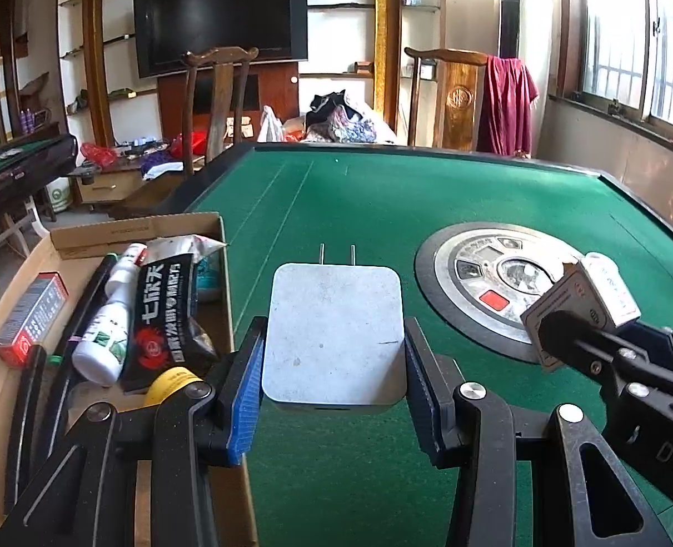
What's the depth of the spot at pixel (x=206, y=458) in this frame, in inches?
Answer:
2.6 in.
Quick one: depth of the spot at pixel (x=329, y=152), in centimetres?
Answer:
64.7 cm.
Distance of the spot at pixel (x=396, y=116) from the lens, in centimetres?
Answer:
202.8 cm.
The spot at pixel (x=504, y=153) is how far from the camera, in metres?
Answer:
1.139 m.
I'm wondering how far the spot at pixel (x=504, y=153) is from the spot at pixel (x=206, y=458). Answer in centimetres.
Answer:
135.9 cm.
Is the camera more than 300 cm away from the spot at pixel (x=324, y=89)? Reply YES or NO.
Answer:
NO.
